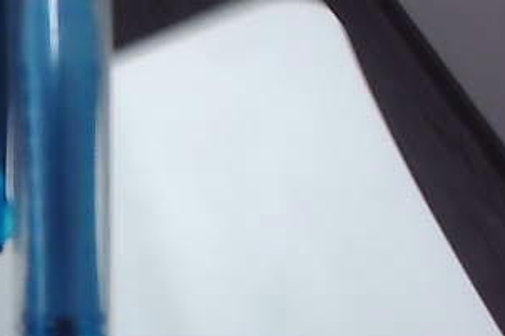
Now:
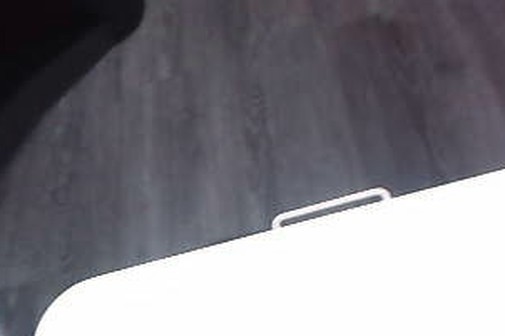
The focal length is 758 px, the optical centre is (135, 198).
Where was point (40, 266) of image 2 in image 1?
out of view
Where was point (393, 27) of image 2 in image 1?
out of view
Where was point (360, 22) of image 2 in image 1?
out of view
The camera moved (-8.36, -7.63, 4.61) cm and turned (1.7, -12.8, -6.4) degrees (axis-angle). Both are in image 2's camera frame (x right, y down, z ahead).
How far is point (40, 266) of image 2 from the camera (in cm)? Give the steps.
Same point in image 1: out of view, so can't triangulate
Depth by eye: about 165.6 cm
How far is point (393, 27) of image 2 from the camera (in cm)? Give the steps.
Same point in image 1: out of view, so can't triangulate
Depth by eye: about 174.9 cm
